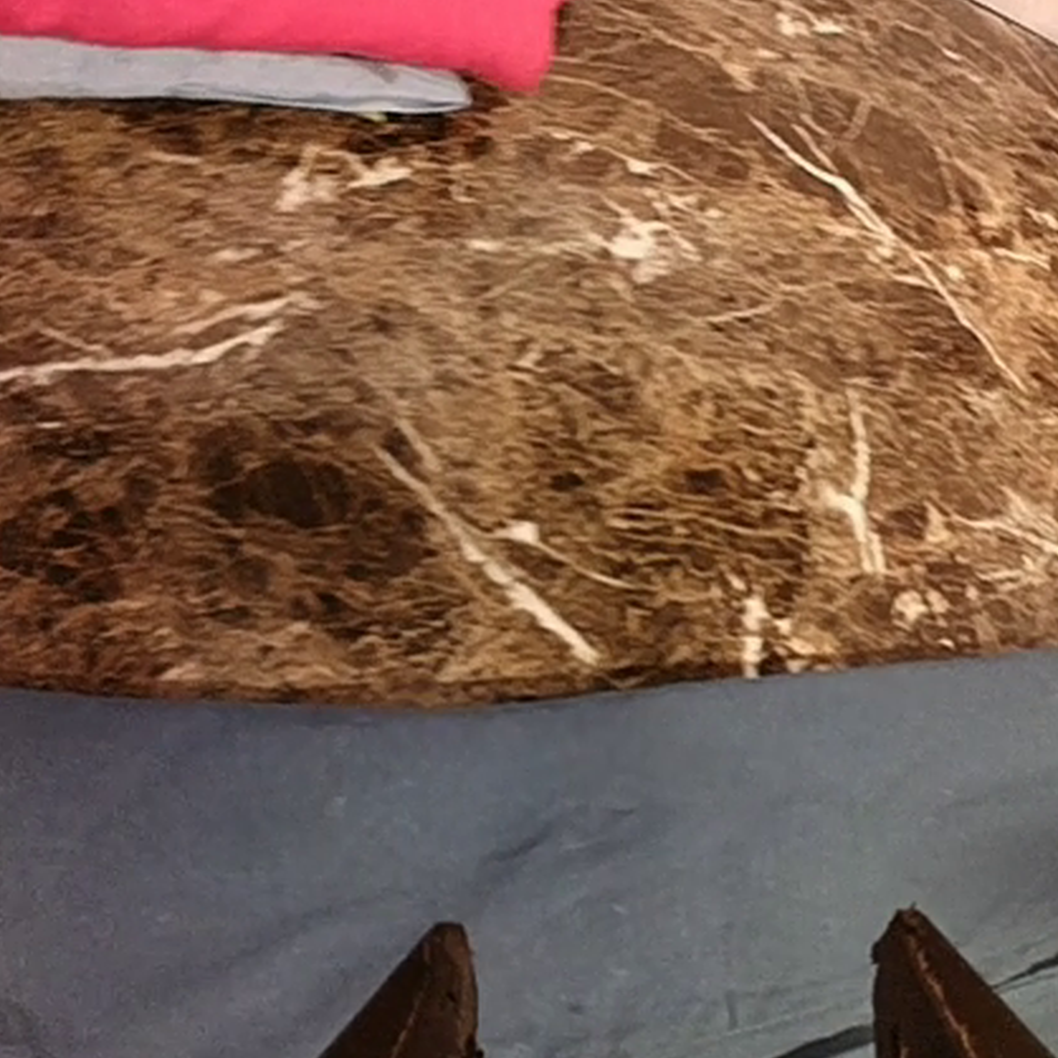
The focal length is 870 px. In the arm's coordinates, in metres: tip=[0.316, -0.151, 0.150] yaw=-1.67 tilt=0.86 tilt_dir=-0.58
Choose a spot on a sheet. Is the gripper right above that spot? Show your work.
Sheet: at (634, 851)
Going straight down, the gripper lands at: (429, 855)
Offset right in the image ≈ 0.059 m
Offset up in the image ≈ 0.000 m
Image right, in the arm's axes = (cos(yaw), sin(yaw)) = (cos(-1.67), sin(-1.67)) = (-0.099, -0.995)
Image up, in the arm's axes = (-sin(yaw), cos(yaw)) = (0.995, -0.099)
Move = offset right × image right + offset up × image up = 0.059 × (-0.099, -0.995) + 0.000 × (0.995, -0.099) = (-0.006, -0.059) m
New position = tip + move = (0.316, -0.151) + (-0.006, -0.059) = (0.310, -0.210) m
Distance to move = √((-0.006)² + (-0.059)²) = 0.059 m
Lined up (within 0.02 m)? 0.059 ≥ 0.02, so no
